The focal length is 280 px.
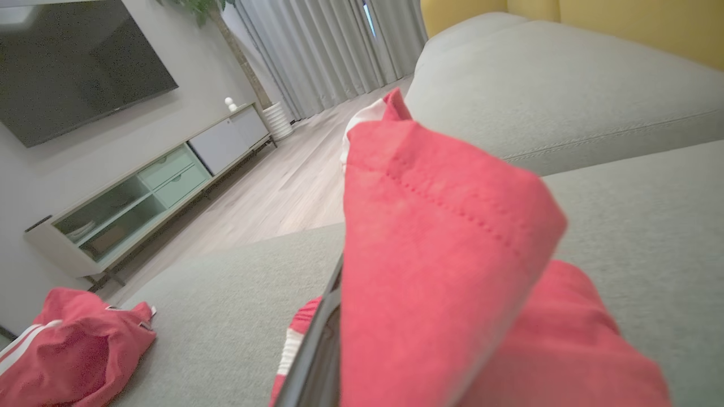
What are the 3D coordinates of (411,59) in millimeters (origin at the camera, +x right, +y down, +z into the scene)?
(537, -1832, 3027)

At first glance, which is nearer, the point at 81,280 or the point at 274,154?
the point at 81,280

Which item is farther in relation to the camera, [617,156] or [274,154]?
[274,154]

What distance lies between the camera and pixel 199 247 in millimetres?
1554

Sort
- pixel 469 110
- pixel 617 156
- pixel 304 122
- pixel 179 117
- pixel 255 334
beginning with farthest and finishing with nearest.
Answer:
pixel 304 122, pixel 179 117, pixel 469 110, pixel 617 156, pixel 255 334

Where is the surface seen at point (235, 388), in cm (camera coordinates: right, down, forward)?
(-9.5, 12.2, 20.7)

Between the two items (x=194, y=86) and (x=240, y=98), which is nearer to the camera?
(x=194, y=86)

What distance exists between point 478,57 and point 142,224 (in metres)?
2.181

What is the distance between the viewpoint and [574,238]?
19.7cm

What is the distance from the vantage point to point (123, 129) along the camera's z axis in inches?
76.60

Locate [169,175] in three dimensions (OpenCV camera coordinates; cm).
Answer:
(-131.5, -34.8, 188.4)

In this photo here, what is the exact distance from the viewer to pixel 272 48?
3.268 meters

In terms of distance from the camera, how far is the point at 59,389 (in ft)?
0.750

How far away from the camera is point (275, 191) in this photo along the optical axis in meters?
1.777

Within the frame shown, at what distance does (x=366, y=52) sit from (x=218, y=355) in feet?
11.489

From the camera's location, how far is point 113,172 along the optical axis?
6.094 feet

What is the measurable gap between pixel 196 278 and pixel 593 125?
1.951ft

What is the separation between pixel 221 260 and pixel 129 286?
1.572m

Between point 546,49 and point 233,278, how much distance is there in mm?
814

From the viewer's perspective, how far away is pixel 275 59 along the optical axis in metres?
3.330

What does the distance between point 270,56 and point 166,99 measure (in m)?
1.536

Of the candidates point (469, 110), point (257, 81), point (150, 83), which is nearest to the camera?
point (469, 110)

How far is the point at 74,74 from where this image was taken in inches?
64.86
